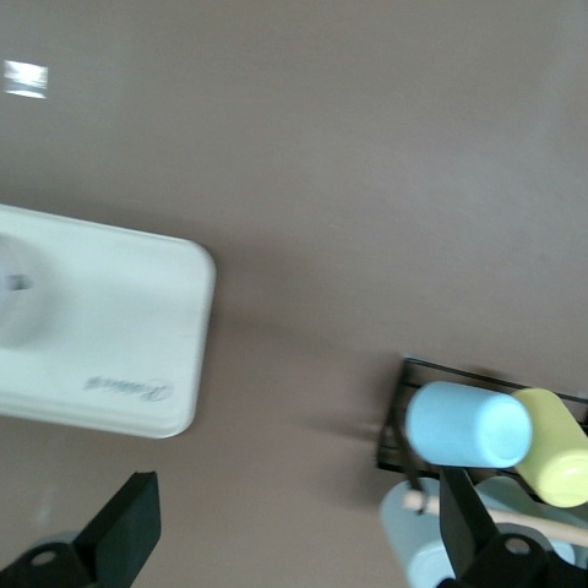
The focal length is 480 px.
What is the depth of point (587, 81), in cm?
47.3
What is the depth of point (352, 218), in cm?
49.2
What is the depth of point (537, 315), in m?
0.52
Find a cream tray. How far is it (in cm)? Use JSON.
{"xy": [121, 343], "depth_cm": 50.7}
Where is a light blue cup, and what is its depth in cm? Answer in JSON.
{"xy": [469, 423], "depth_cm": 36.9}
